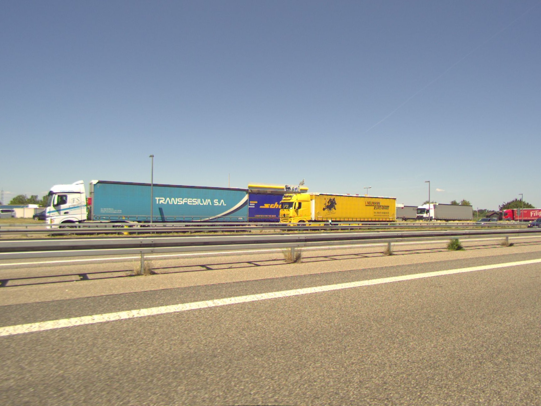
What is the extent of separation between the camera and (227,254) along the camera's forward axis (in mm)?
10066

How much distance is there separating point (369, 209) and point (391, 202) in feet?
14.1

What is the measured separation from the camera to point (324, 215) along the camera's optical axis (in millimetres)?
37248

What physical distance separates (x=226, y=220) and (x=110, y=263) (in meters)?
20.0

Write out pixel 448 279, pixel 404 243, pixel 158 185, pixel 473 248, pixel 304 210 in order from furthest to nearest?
pixel 304 210 > pixel 158 185 > pixel 404 243 > pixel 473 248 > pixel 448 279

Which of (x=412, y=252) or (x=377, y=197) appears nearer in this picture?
(x=412, y=252)

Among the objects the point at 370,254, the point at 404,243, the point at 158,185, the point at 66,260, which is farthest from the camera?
the point at 158,185

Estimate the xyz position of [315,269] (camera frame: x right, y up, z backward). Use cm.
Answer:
(106, -150, -783)

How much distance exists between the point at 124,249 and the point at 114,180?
21.9 meters

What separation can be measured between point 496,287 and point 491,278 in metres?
0.71

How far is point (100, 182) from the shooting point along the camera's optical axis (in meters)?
25.6

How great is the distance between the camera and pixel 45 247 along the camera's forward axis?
234 inches

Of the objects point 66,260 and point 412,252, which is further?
point 412,252

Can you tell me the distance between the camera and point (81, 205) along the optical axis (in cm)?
2495

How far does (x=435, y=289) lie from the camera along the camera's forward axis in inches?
240

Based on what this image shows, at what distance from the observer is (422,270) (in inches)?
311

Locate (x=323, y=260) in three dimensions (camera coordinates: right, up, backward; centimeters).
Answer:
(146, -151, -922)

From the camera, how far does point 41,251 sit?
589 cm

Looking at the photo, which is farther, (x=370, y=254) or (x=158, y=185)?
(x=158, y=185)

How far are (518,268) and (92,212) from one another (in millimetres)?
26135

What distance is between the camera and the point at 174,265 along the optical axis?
314 inches

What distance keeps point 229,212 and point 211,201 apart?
2.09 metres

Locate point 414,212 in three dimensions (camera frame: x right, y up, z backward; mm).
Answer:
(31042, -1941, -72526)
